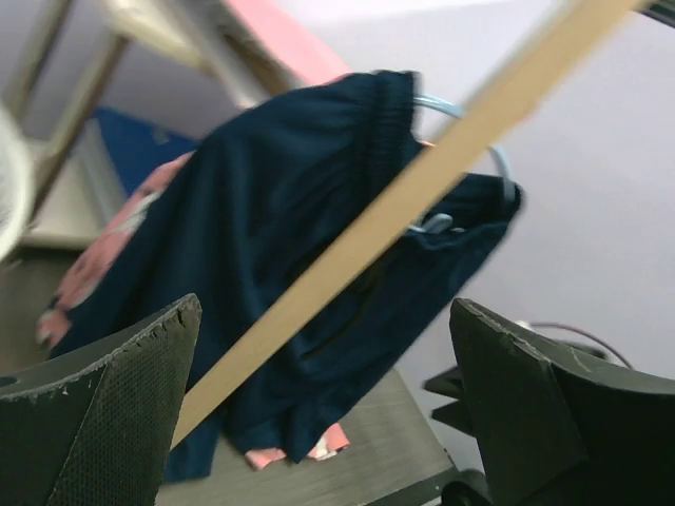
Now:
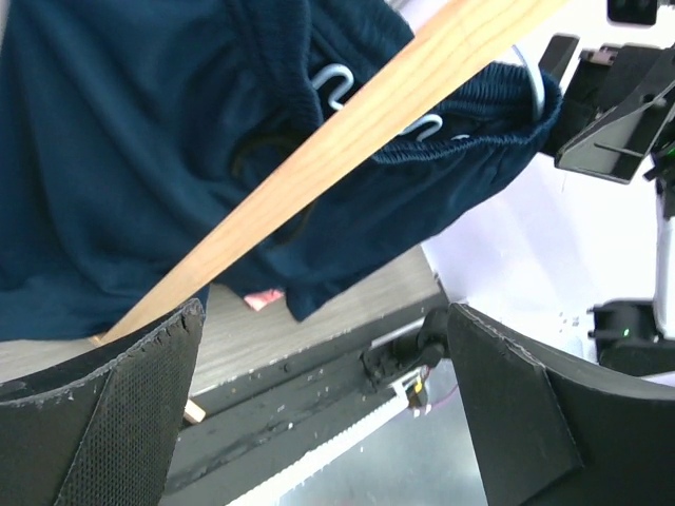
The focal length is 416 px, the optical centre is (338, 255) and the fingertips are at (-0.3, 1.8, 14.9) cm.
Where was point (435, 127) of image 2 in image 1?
[448, 222]
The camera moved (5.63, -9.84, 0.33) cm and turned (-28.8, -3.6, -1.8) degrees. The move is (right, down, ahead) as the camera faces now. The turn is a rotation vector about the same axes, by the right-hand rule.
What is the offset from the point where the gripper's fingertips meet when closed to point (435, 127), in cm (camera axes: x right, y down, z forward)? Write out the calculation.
Same point in image 1: (448, 222)
Lens distortion: small
Corrected for the turn = (448, 222) rotated by (28.8, 3.6, 1.8) degrees = (506, -17)
Parallax in y = -17 − 127 = -144 px
Pixels from centre = -17 − 255 = -272 px
Depth = (focal length × move down − pixels from centre × move ahead) / parallax = (416 × (-9.84) − (-272) × 0.33) / (-144) = (-4093.44 − (-89.76)) / (-144) = -4003.68 / (-144) = 27.8 cm
Right of the camera = (x − centre x) × depth / focal length = (435 − 338) × 27.8 / 416 = 6.5 cm
Down from the camera = (y − centre y) × depth / focal length = (127 − 255) × 27.8 / 416 = -8.6 cm
Offset = (right, down, depth) − fingertips = (6.5, -8.6, 27.8) − (-0.3, 1.8, 14.9) = (6.8, -10.4, 12.9) cm
Between the fingers? no
